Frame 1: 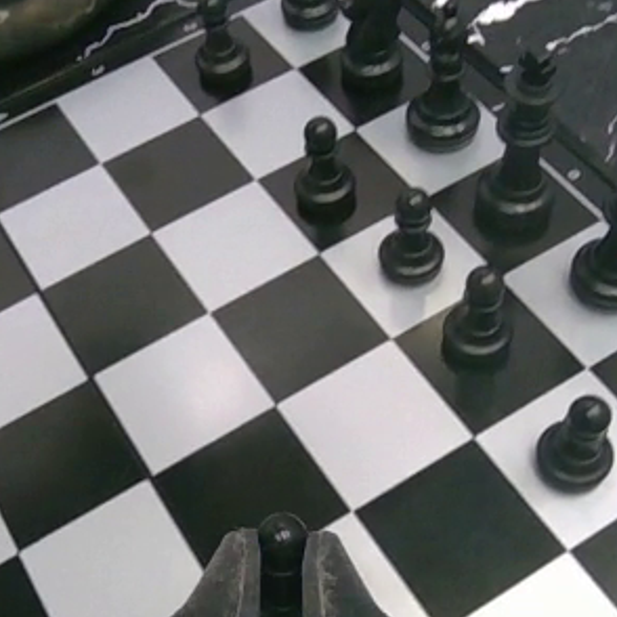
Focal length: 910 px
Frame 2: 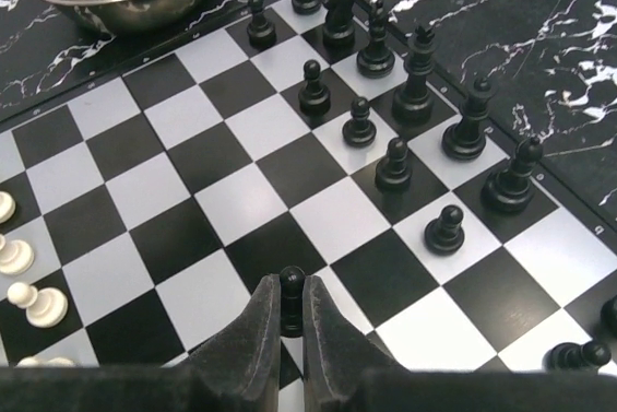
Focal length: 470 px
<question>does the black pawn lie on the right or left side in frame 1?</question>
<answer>Right.</answer>
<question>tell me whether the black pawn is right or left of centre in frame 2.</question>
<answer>Right.</answer>
